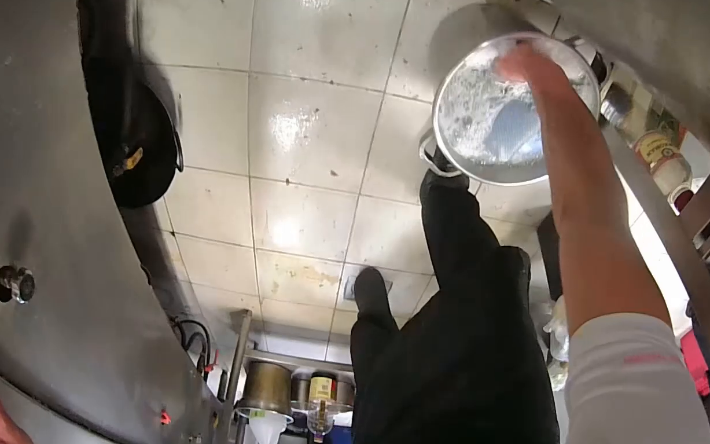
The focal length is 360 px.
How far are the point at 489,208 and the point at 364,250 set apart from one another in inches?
15.77

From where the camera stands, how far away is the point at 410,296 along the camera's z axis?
50.07 inches

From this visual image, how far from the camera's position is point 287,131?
0.822 metres

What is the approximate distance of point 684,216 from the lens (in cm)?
27.8

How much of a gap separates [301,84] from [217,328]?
4.363 ft

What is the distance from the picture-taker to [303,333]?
63.83 inches

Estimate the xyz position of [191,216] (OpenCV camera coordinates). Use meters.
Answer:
(-0.533, -0.017, 1.077)

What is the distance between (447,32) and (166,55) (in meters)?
0.639

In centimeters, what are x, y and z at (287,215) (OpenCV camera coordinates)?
(-19.9, -1.7, 103.7)

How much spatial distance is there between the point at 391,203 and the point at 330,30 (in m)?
0.500

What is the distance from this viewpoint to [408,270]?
1.192 meters

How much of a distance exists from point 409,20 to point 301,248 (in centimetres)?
76.6

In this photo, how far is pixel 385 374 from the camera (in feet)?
2.032

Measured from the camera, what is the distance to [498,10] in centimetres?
57.4

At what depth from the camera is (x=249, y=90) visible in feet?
2.492

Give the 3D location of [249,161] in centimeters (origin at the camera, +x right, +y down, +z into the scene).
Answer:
(-28.0, -15.6, 90.5)

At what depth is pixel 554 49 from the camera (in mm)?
401

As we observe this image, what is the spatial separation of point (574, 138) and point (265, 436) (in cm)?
144.3
